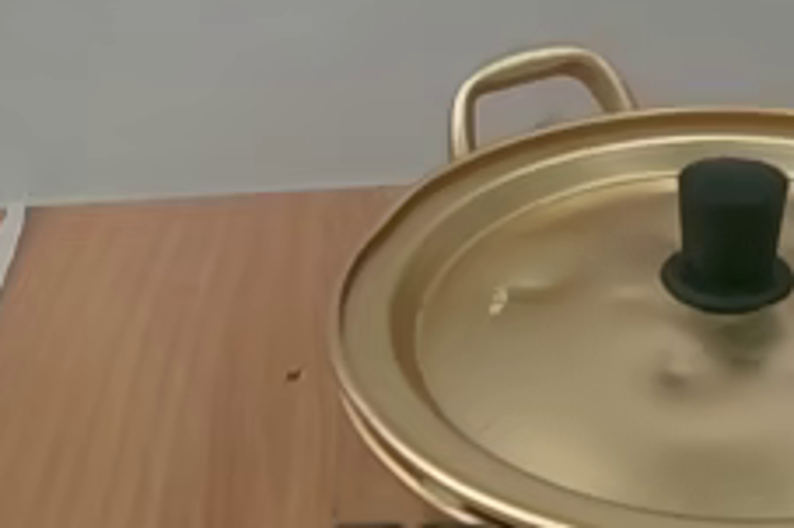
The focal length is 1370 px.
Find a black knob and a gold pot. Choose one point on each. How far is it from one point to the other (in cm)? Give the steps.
Black knob: pixel (725, 267), depth ≈ 27.9 cm
Gold pot: pixel (771, 379), depth ≈ 26.3 cm
Offset across the image ≈ 2.2 cm
Depth offset = 27.9 - 26.3 = 1.6 cm
Distance = √(offset across the image² + depth offset²) = √(2.2² + 1.6²) = 2.7 cm
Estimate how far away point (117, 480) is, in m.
0.359
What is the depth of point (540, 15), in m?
0.474
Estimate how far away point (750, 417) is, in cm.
25.5
